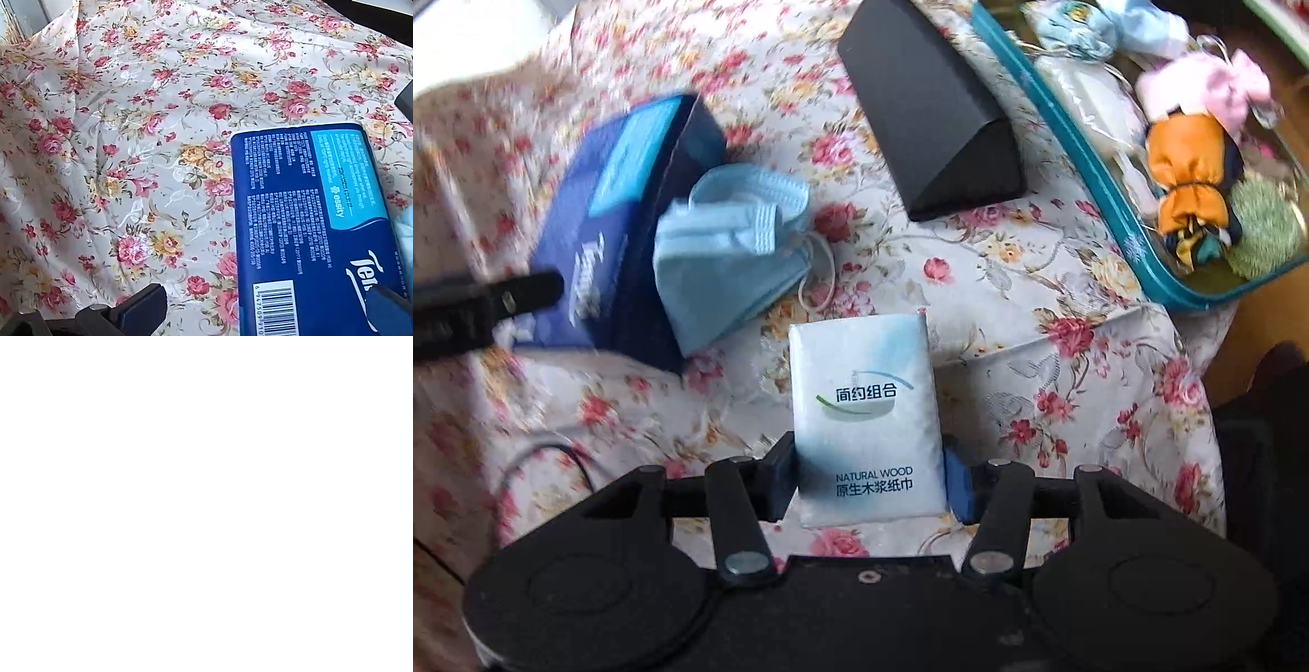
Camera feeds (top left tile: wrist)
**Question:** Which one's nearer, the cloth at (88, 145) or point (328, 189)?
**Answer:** Point (328, 189).

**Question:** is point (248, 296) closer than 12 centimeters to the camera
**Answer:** Nope.

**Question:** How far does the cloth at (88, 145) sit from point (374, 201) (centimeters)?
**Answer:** Roughly 25.7 centimeters.

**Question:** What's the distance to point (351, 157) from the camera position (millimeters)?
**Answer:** Roughly 188 millimeters.

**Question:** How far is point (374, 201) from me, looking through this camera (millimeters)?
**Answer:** Roughly 167 millimeters.

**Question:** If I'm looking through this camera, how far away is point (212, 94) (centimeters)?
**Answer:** Roughly 33.3 centimeters.

